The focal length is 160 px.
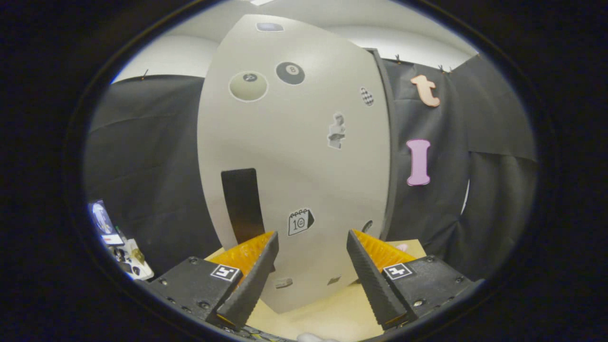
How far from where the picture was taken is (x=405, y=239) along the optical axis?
2.849 feet

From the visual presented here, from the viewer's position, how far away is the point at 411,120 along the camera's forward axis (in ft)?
2.332

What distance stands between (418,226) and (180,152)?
5.960 ft

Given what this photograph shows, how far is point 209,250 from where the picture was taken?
94.2 cm

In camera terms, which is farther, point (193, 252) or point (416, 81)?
point (193, 252)

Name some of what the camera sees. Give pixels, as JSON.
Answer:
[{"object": "tall pale-grey shoe cabinet", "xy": [294, 156]}, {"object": "dark upright handle strip", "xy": [242, 204]}, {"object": "screen", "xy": [102, 221]}]

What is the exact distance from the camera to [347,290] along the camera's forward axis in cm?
42.9

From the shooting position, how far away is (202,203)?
2.870 ft

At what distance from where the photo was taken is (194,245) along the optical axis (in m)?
0.919

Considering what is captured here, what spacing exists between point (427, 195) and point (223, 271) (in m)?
1.063

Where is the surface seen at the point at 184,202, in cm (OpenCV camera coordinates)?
(-94.5, 21.6, 88.5)

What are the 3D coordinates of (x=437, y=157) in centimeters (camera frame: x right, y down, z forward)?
(78.0, -13.8, 70.0)

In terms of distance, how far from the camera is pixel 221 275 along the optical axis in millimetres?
62

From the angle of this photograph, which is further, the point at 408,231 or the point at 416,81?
the point at 408,231

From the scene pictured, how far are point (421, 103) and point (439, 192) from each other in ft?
2.141

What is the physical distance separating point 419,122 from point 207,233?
5.489 ft

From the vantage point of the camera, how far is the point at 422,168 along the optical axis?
0.742m
